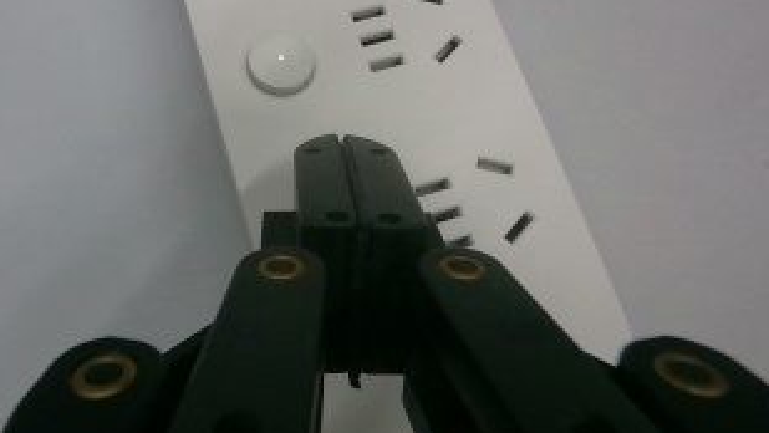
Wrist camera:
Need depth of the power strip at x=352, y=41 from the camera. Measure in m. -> 0.123 m
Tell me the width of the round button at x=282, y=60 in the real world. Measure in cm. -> 1.4 cm
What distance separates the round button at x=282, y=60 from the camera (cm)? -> 12.0 cm
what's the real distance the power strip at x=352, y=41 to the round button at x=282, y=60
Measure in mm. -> 17 mm
